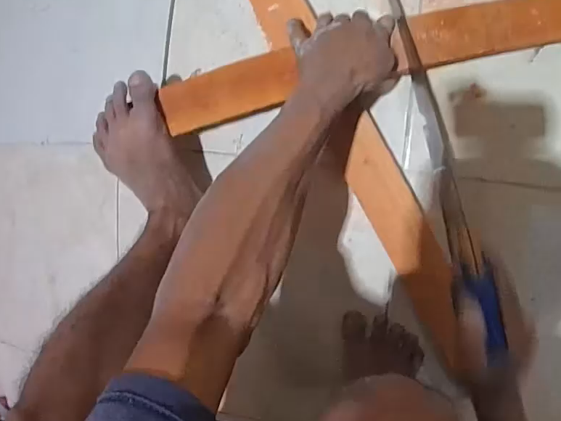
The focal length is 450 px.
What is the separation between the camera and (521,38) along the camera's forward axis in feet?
1.42

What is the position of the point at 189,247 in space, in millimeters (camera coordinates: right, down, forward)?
(-64, 25, 304)

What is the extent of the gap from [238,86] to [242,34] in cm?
10.9

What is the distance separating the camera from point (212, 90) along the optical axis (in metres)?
0.50

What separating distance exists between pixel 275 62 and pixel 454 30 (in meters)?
0.21

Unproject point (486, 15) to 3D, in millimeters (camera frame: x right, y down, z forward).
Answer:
(228, -226, 435)

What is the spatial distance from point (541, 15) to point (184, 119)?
1.445 feet

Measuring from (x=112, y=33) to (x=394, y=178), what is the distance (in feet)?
1.53

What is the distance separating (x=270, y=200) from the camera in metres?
0.33

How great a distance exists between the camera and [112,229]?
0.64 m

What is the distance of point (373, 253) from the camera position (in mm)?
565

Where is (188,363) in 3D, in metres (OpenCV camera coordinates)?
(-0.055, 0.086, 0.241)

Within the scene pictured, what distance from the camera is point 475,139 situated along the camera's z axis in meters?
0.51

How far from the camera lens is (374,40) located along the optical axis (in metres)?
0.43

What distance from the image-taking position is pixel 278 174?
0.33 metres

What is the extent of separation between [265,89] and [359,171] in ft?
0.48

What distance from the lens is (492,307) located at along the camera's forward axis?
0.35 meters
